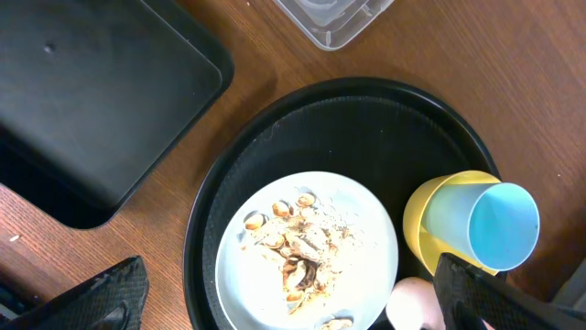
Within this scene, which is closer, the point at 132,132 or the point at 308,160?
the point at 132,132

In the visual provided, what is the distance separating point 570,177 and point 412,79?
272 mm

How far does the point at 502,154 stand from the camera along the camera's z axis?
36.7 cm

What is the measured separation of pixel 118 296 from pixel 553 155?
0.498m

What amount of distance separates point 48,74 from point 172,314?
241 millimetres

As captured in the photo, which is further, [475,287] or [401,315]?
[401,315]

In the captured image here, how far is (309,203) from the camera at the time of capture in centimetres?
30.3

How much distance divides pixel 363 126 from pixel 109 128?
0.800ft

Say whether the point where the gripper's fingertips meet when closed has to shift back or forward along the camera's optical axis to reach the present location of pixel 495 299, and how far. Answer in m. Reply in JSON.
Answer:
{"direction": "back", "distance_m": 0.027}

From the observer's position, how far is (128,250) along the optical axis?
0.272m

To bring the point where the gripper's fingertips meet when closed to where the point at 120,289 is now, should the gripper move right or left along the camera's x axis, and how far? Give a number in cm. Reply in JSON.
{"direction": "left", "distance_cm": 4.7}

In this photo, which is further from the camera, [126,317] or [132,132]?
[132,132]

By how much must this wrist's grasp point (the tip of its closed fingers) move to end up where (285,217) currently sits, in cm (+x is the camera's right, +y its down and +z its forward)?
(-0.8, 1.8, 20.2)

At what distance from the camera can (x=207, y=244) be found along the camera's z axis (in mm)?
286

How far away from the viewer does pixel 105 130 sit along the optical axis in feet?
0.856

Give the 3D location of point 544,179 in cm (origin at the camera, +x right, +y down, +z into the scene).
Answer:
(32.8, 1.8, 38.5)

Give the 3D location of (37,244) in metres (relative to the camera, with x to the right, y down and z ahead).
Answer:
(-0.222, 0.068, 0.255)

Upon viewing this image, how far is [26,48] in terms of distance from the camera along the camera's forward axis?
0.245m

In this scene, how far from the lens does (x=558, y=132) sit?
0.387 meters

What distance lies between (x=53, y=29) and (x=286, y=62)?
201 millimetres

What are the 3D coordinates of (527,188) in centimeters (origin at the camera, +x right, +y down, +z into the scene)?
(30.2, 3.0, 38.0)

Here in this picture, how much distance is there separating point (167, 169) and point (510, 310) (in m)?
0.271

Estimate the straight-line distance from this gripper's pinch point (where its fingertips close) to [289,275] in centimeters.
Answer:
21.8

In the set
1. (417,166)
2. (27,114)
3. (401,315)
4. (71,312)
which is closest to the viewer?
(71,312)

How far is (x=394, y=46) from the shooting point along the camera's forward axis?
1.066 ft

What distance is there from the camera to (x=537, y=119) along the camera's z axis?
0.378 meters

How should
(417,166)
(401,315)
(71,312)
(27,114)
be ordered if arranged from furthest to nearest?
(417,166) > (401,315) > (27,114) > (71,312)
